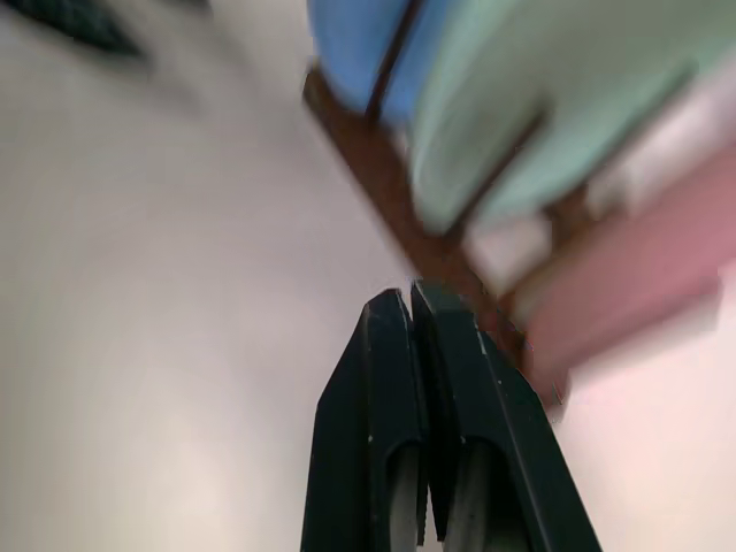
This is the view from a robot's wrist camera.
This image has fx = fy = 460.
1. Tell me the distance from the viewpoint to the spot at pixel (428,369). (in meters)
0.072 m
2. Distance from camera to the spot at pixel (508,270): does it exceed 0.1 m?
yep
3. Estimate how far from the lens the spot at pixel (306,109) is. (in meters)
0.245 m
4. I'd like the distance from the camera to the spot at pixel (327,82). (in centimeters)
23.9 cm
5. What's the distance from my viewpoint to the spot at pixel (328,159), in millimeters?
233 mm
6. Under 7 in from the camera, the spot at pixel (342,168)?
nope
